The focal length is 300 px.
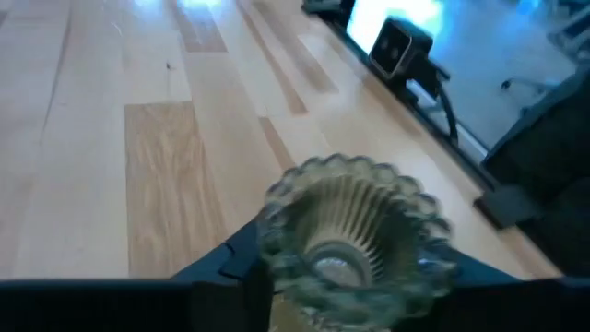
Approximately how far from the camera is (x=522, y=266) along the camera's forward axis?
0.610ft

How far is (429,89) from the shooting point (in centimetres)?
28.0

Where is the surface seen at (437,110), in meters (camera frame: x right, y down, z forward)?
(0.134, -0.057, 0.284)

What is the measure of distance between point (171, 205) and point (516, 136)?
74.0 centimetres

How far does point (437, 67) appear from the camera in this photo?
27.0 centimetres

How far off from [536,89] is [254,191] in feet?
10.358

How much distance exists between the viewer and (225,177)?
7.32 inches

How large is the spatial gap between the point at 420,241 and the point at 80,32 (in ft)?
1.057

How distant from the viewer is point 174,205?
0.543 feet

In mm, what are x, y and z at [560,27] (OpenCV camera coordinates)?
(2250, -1216, 2531)

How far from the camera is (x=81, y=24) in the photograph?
10.63 inches

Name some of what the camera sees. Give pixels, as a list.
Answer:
- pale-green glass candle stick holder (355, 243)

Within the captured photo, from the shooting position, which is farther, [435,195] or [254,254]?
[435,195]

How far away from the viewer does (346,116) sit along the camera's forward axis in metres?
0.256

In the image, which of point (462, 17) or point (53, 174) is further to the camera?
point (462, 17)

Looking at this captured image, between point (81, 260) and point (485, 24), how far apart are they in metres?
4.083

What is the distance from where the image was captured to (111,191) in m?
0.163

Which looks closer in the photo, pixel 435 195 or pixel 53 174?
pixel 53 174
